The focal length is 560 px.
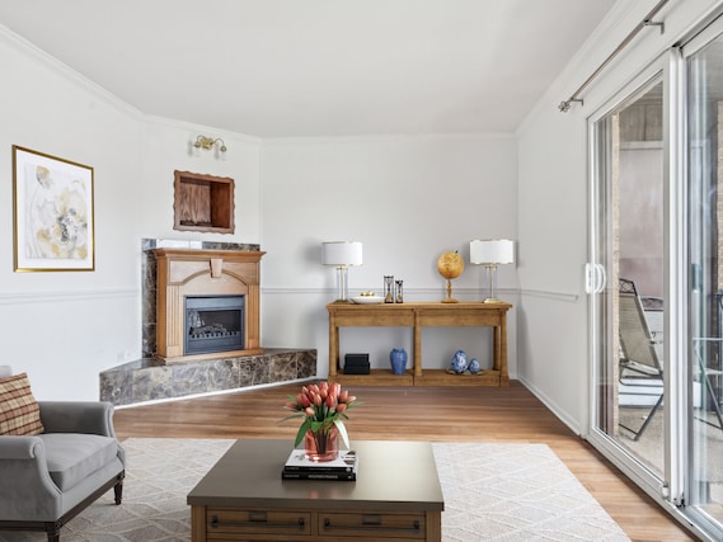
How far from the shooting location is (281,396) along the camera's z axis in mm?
5362

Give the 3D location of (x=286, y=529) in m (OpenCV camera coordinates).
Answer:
(-0.28, 0.95, 2.05)

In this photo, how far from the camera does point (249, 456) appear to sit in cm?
251

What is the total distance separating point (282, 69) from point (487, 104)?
2.00m

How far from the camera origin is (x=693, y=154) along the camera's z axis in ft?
8.72

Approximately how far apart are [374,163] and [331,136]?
22.8 inches

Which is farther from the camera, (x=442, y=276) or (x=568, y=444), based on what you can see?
(x=442, y=276)

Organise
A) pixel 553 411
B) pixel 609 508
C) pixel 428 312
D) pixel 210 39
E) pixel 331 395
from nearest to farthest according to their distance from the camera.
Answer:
1. pixel 331 395
2. pixel 609 508
3. pixel 210 39
4. pixel 553 411
5. pixel 428 312

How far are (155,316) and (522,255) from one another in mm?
3872

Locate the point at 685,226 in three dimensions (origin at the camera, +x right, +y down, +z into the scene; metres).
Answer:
(1.54, -0.21, 2.71)

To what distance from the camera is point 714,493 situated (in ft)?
8.23

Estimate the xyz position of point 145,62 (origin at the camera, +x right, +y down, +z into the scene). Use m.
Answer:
(-1.62, -1.57, 4.17)

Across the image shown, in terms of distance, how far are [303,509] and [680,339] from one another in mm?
1953

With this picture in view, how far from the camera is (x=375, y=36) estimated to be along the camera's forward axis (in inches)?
147

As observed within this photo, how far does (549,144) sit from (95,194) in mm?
3964

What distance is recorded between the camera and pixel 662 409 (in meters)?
2.91

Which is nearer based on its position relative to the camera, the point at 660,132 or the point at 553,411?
the point at 660,132

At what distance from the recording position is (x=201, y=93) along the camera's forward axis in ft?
16.0

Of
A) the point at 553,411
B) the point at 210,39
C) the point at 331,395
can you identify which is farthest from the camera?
the point at 553,411

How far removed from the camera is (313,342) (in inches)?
250

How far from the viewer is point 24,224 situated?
388 centimetres

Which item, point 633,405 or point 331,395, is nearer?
point 331,395

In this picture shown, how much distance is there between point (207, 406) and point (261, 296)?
1.73m
